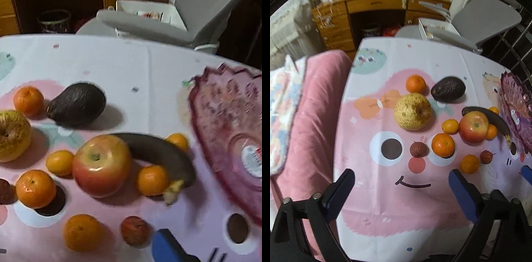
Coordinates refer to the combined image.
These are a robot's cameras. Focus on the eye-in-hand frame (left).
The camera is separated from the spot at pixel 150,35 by 49.9 cm.
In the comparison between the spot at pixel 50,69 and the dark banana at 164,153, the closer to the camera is the dark banana at 164,153.
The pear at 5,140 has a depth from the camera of 23.8 cm.
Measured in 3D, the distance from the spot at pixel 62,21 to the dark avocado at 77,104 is 130.3 cm.
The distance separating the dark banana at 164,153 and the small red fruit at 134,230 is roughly 8.8 cm.
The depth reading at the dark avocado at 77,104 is 28.3 cm.
